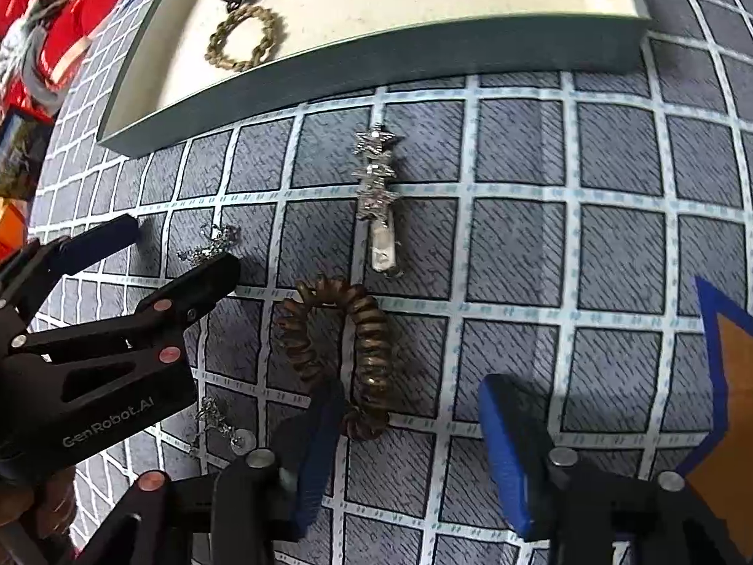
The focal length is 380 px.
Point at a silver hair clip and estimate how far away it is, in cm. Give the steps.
Pixel: (373, 144)
Edges: (358, 198), (398, 198)
Span in pixels = 398 − 358 = 40 px
True span ≈ 1.5 cm
Distance from the camera = focal length × true span ÷ span in pixels = 380 × 1.5 ÷ 40 = 14.2 cm
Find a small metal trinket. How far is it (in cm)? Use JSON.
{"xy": [222, 236], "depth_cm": 16.2}
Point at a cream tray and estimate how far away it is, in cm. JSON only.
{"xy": [359, 19], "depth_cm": 15.0}
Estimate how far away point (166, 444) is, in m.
0.167
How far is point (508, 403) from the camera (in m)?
0.097
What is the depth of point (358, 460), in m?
0.137
